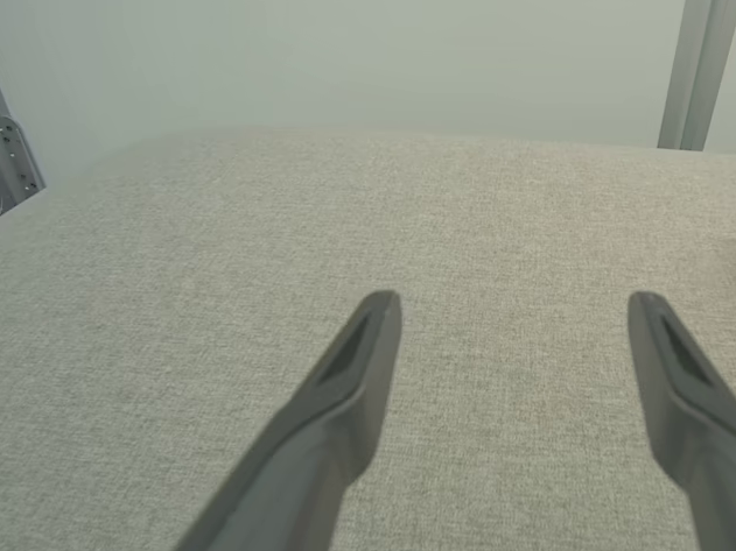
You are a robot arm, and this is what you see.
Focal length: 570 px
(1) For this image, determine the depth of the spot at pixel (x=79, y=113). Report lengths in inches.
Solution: 37
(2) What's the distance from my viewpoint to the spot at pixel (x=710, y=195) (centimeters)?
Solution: 35
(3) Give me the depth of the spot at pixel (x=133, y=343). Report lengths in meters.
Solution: 0.29
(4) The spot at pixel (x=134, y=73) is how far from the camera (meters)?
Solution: 0.88
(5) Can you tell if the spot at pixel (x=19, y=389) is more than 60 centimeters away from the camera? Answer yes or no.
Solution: No
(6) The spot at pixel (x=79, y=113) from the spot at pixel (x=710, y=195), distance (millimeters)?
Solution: 902
